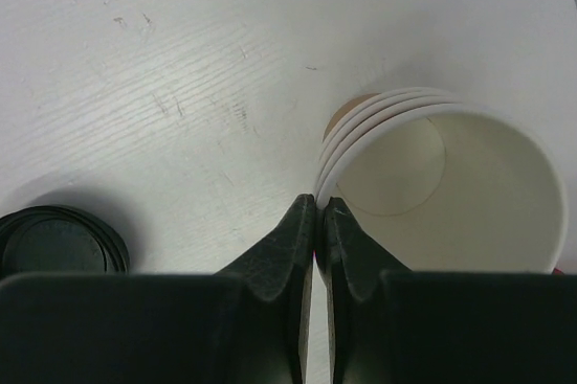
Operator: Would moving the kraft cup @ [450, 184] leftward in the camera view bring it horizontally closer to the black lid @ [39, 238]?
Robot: Yes.
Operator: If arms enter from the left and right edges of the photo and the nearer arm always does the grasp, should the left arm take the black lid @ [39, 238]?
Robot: Yes.
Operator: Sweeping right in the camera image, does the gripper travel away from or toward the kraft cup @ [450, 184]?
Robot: Toward.
